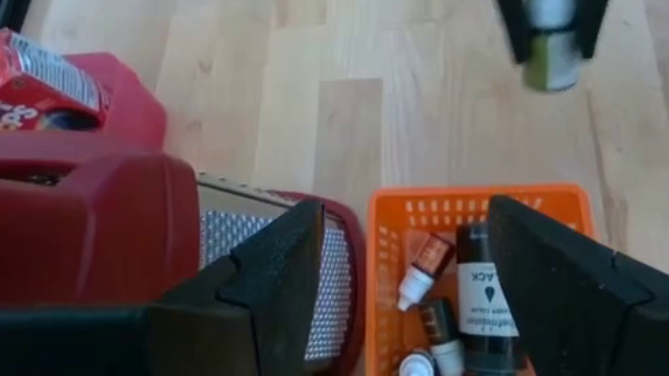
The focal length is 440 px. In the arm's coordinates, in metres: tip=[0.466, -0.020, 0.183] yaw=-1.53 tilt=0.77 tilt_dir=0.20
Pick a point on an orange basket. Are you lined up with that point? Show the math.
Orange basket: at (415, 212)
Spot straight below the gripper: (425, 277)
Offset right in the image ≈ -0.004 m
Offset up in the image ≈ 0.034 m
Image right, in the arm's axes = (cos(yaw), sin(yaw)) = (cos(-1.53), sin(-1.53)) = (0.041, -0.999)
Image up, in the arm's axes = (-sin(yaw), cos(yaw)) = (0.999, 0.041)
Move = offset right × image right + offset up × image up = -0.004 × (0.041, -0.999) + 0.034 × (0.999, 0.041) = (0.034, 0.005) m
New position = tip + move = (0.466, -0.020) + (0.034, 0.005) = (0.500, -0.015) m
Distance to move = √(0.034² + 0.005²) = 0.034 m
Lined up (within 0.02 m)? 0.034 ≥ 0.02, so no
